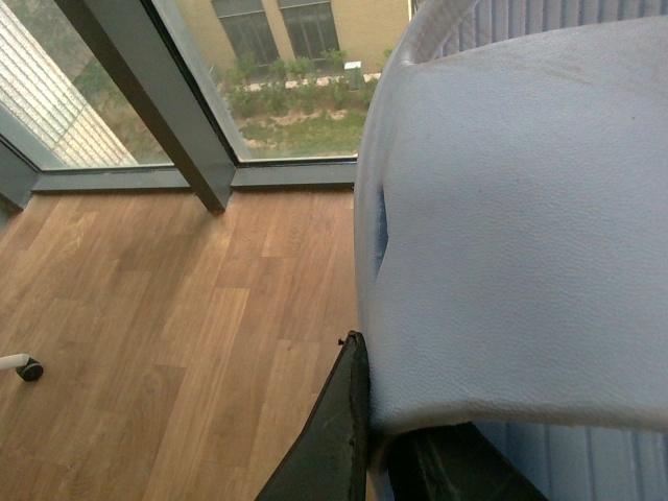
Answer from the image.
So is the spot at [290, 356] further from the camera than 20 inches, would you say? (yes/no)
Yes
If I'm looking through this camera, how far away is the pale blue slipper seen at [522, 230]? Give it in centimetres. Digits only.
6.9
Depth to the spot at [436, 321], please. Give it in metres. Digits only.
0.071
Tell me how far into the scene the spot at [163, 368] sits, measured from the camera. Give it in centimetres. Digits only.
96.9
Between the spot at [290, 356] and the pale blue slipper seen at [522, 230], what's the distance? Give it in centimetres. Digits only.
89.3
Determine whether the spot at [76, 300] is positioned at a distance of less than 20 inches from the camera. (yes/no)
No
